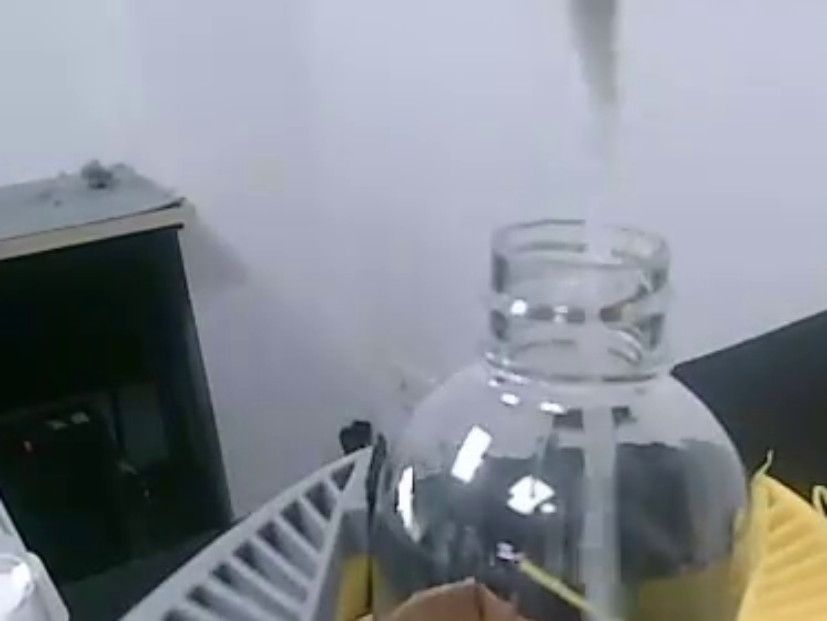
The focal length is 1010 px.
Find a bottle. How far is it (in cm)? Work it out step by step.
Pixel: (559, 515)
Opposite edges: (371, 524), (746, 524)
Size in the image = 746 - 371 = 375 px
Real size: about 4.2 cm
Distance from the camera = focal length * real size / size in the image = 1010 * 4.2 / 375 = 11.3 cm
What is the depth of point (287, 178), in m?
1.465
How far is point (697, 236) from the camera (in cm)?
91.5
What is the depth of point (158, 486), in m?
1.535
